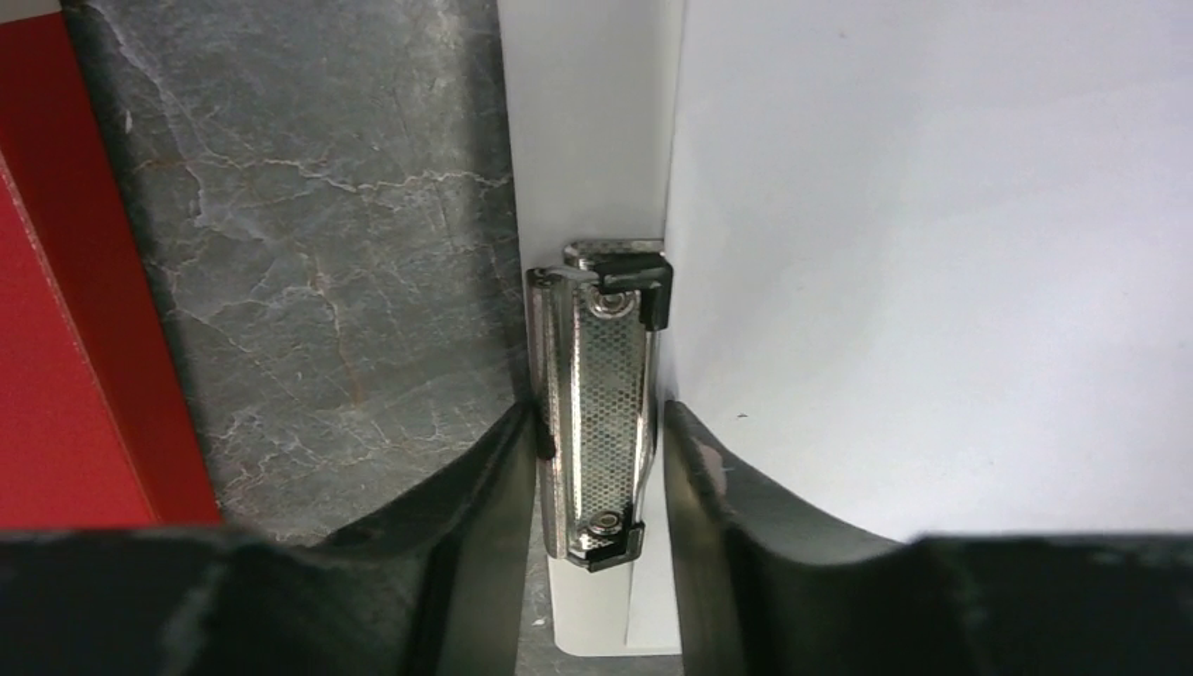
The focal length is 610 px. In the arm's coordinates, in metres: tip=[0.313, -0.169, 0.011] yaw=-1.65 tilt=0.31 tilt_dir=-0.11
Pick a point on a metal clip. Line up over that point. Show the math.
Metal clip: pixel (602, 295)
Going straight down, the gripper lands at: (598, 416)
Error right in the image ≈ 0.001 m
Error up in the image ≈ 0.036 m
Image right, in the arm's axes = (cos(yaw), sin(yaw)) = (cos(-1.65), sin(-1.65)) = (-0.079, -0.997)
Image up, in the arm's axes = (-sin(yaw), cos(yaw)) = (0.997, -0.079)
Move = error right · image right + error up · image up = 0.001 · (-0.079, -0.997) + 0.036 · (0.997, -0.079) = (0.036, -0.004) m
New position = tip + move = (0.313, -0.169) + (0.036, -0.004) = (0.349, -0.173) m
Distance to move = √(0.036² + (-0.004)²) = 0.036 m
Lined up before moving (within 0.02 m)? 0.036 ≥ 0.02, so no
